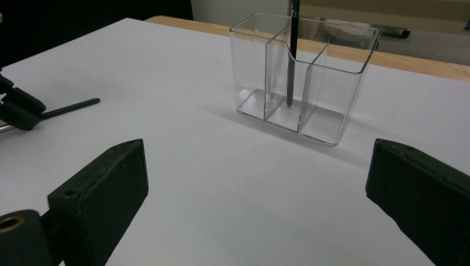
Input: Tell me the width of the organizer at (337, 45) in the real world.
Output: Approximately 0.127 metres
Input: If I'm looking through this camera, how far away is the black pen at (293, 22)?
Output: Approximately 0.245 metres
Input: What's the range from the camera to the organizer at (337, 45)?
Output: Approximately 0.241 metres
